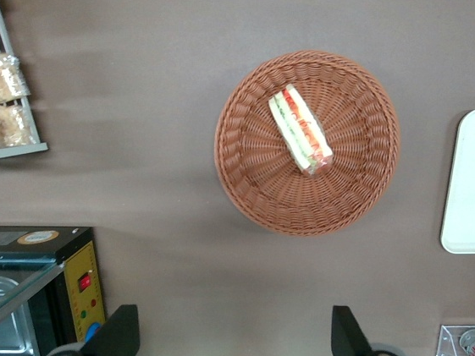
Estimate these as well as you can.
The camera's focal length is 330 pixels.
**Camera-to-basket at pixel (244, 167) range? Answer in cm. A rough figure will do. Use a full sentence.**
From the viewpoint of this photo, the basket at pixel (244, 167) is 58 centimeters away.

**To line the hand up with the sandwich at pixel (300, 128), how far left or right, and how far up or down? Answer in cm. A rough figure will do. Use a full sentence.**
The gripper is lined up with the sandwich at pixel (300, 128) once it moves 7 centimeters to the right and 11 centimeters up.

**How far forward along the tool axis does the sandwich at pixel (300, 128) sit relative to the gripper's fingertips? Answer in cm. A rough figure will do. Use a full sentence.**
Only counting the approach direction, the sandwich at pixel (300, 128) is forward of the fingertip plane by 33 centimeters.

